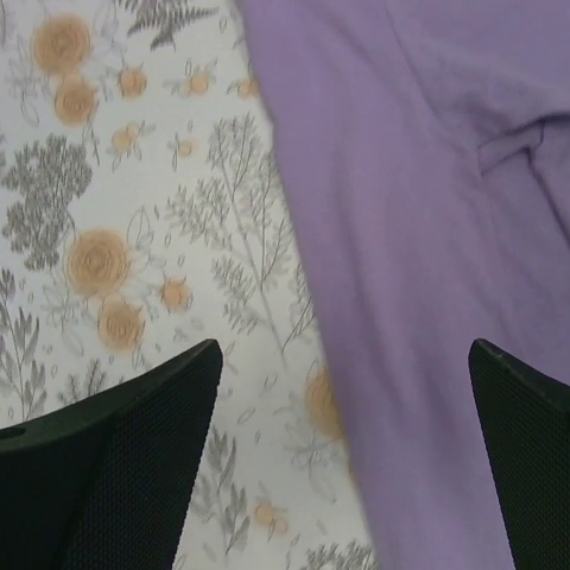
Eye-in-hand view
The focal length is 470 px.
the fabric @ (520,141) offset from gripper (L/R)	0.098 metres right
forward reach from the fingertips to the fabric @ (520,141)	0.153 metres
